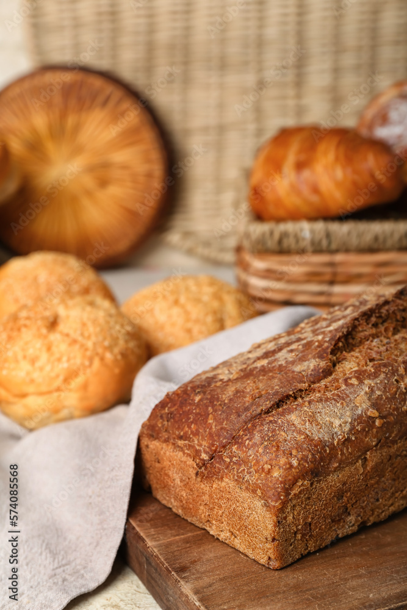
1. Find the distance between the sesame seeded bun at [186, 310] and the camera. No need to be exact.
30 in
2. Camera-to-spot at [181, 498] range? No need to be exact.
26 in
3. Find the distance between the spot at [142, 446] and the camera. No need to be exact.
26 in
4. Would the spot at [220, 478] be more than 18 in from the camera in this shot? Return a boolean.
true
